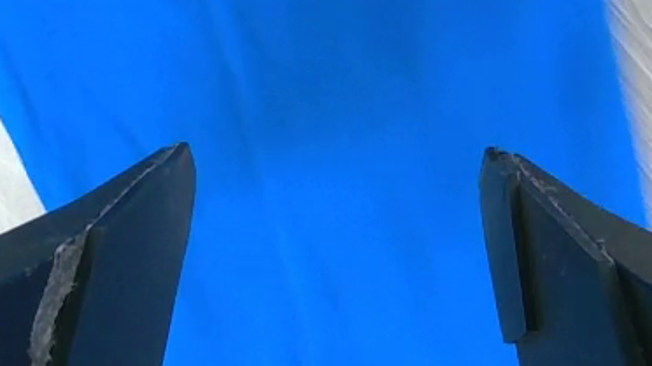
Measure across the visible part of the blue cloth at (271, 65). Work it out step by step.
True size ≈ 20.1 cm
Edge pixels: (3, 119), (602, 0)
Size in pixels = √((602 − 3)² + (119 − 0)²) = 611 px
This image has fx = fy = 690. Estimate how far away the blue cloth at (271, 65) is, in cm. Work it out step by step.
Distance = focal length × true size / size in pixels = 690 × 20.1 / 611 = 22.7 cm
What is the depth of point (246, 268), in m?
0.238
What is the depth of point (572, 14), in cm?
23.1
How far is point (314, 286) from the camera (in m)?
0.242
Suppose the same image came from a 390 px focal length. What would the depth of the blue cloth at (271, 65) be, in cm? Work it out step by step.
Distance = focal length × true size / size in pixels = 390 × 20.1 / 611 = 12.8 cm
